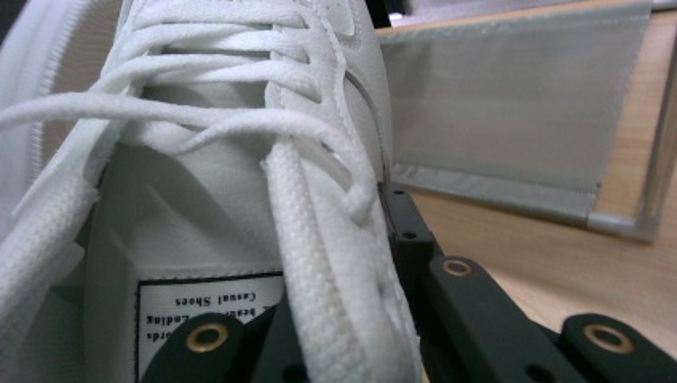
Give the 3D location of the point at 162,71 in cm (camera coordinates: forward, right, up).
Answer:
(8.7, -4.4, 3.0)

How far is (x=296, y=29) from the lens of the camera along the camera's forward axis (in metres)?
0.096

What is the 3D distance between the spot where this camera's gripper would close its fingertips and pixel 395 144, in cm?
27.2

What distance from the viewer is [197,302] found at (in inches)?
3.50

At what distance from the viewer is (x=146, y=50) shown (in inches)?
3.54

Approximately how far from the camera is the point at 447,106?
1.230 feet

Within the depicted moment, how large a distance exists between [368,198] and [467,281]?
0.026m

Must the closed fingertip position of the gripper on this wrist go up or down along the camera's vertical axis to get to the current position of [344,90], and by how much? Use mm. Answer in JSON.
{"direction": "up", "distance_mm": 35}

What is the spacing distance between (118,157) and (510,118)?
32.8 centimetres

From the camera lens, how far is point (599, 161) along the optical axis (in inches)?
10.28

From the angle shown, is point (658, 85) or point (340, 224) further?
point (658, 85)

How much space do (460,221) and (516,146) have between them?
0.088 meters

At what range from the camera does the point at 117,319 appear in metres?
0.089

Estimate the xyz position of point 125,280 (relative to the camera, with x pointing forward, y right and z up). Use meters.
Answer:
(0.089, -0.055, -0.023)

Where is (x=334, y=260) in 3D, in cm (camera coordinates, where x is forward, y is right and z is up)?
(6.2, -0.1, -1.3)

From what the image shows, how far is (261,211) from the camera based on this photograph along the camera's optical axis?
9.3 cm

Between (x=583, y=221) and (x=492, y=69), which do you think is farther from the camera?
(x=492, y=69)

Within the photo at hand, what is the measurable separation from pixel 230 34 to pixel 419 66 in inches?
15.61

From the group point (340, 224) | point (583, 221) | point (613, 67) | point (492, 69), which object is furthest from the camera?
point (492, 69)

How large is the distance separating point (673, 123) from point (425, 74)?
241mm

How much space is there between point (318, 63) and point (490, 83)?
0.330 meters

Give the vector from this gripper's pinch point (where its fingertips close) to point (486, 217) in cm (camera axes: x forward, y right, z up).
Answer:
(16.3, 10.9, -1.5)

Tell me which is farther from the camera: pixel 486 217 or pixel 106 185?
pixel 486 217

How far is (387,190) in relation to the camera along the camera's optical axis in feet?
0.374

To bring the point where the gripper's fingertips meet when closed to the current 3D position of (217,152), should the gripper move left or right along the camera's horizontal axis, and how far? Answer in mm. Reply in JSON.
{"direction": "left", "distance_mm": 40}

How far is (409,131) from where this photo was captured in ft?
1.232

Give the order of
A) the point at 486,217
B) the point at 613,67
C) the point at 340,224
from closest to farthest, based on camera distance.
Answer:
the point at 340,224 < the point at 486,217 < the point at 613,67
